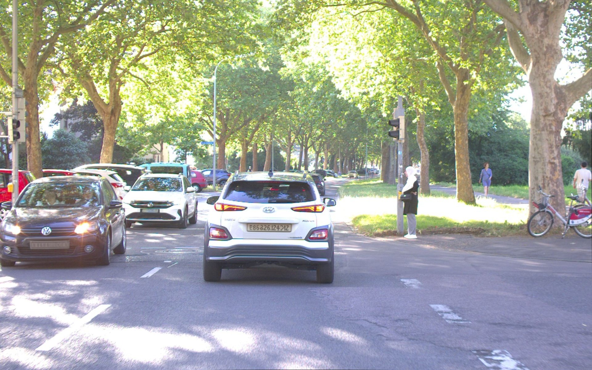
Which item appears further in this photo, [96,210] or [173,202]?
[173,202]

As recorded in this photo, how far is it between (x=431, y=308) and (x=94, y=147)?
199 ft

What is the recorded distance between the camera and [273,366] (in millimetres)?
8518

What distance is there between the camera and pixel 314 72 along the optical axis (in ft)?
211

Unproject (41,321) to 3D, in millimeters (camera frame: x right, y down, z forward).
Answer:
(-2641, 1454, 11032)

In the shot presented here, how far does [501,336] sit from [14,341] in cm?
456

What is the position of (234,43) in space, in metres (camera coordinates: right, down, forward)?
(-2.34, -5.32, 41.17)

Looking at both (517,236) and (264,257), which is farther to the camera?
(517,236)

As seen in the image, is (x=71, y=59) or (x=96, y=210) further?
(x=71, y=59)

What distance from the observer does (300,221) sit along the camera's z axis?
13735mm

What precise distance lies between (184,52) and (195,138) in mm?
23281

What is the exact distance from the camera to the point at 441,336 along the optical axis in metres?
10.1

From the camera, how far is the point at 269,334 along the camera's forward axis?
33.3 feet

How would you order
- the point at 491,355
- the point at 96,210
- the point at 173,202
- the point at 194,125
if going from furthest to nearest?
the point at 194,125
the point at 173,202
the point at 96,210
the point at 491,355

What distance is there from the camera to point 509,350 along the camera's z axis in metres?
9.34

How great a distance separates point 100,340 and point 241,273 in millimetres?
4531

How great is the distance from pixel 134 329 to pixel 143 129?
40.8 m

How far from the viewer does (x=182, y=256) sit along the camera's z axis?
1936cm

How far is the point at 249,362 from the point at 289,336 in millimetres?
1476

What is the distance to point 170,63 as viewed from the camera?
1919 inches

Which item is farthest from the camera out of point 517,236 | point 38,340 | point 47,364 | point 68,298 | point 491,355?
point 517,236

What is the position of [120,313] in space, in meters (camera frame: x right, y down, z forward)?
(-1.89, 1.43, 11.49)

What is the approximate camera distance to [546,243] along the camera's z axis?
22.8 meters
